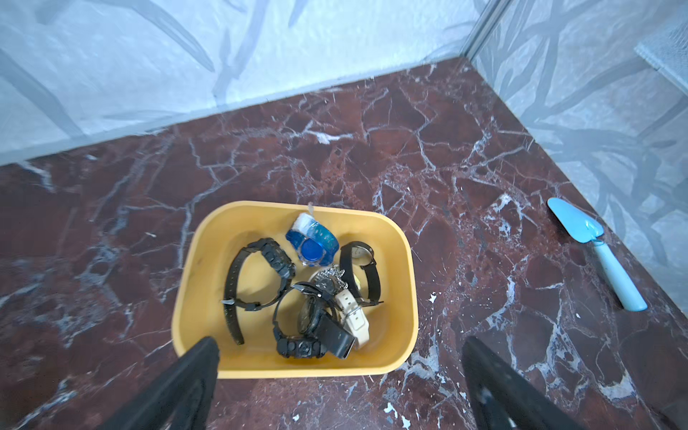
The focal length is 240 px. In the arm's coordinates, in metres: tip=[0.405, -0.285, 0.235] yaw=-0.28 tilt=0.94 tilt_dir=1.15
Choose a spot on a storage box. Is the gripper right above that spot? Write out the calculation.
Storage box: pixel (297, 366)
Spot straight below the gripper: (311, 343)
Offset right in the picture ≈ -0.012 m
Offset up in the picture ≈ -0.019 m
Picture right, in the arm's axes = (cos(yaw), sin(yaw)) = (cos(-0.28), sin(-0.28)) = (0.961, -0.276)
Picture up, in the arm's axes = (-sin(yaw), cos(yaw)) = (0.276, 0.961)
Move = offset right × picture right + offset up × picture up = -0.012 × (0.961, -0.276) + (-0.019) × (0.276, 0.961) = (-0.017, -0.015) m
Target = tip + move = (0.405, -0.285) + (-0.017, -0.015) = (0.388, -0.300) m
Length of the move = √((-0.017)² + (-0.015)²) = 0.023 m
Lined up (within 0.02 m)? 0.023 ≥ 0.02, so no
